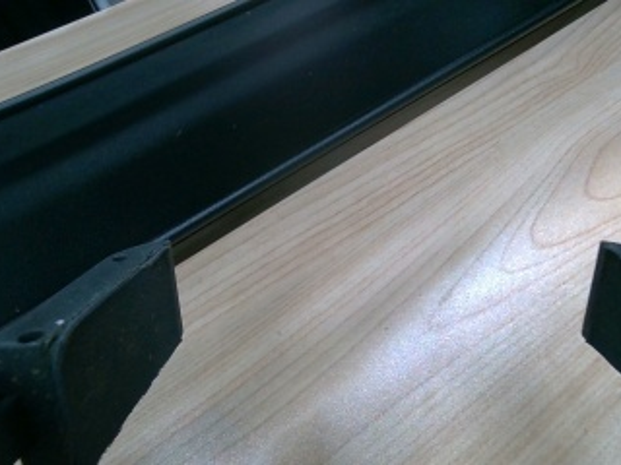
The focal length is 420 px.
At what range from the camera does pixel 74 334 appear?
0.065 m

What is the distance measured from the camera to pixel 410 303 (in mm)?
191

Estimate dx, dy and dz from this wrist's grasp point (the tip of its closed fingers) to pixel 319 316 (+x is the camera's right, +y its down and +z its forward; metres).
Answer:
(-0.013, 0.032, 0.084)

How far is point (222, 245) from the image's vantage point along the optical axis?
240 millimetres

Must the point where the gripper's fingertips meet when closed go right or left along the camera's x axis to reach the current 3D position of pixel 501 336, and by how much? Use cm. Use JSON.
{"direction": "right", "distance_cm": 6.4}

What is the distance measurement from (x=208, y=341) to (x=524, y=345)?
141 millimetres

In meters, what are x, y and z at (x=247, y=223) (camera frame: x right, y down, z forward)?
(-0.035, -0.005, 0.243)

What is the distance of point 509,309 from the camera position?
179mm

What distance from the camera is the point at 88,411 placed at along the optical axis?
0.225 ft

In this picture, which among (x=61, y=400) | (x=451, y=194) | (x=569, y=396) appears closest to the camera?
(x=61, y=400)

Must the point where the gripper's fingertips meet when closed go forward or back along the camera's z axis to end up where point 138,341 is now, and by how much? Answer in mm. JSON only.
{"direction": "back", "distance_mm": 31}

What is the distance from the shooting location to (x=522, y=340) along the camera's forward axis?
17.0cm

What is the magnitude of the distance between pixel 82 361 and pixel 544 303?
177 mm

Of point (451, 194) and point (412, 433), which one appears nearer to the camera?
point (412, 433)

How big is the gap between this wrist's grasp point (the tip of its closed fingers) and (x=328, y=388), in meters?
0.086

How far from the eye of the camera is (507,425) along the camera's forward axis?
15.3cm

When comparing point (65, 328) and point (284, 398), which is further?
point (284, 398)

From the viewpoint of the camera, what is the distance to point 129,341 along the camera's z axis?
79 mm

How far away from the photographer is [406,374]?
0.171 meters

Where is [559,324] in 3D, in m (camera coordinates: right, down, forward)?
(0.105, 0.039, 0.170)

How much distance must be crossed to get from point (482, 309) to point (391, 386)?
0.053 meters

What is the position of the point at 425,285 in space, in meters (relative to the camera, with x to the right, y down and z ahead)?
(0.054, 0.025, 0.195)

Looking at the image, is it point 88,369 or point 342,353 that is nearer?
point 88,369

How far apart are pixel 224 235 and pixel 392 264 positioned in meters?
0.096

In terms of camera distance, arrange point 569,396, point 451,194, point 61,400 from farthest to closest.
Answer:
point 451,194
point 569,396
point 61,400

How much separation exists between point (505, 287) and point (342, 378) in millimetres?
84

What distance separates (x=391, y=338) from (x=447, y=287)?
0.119ft
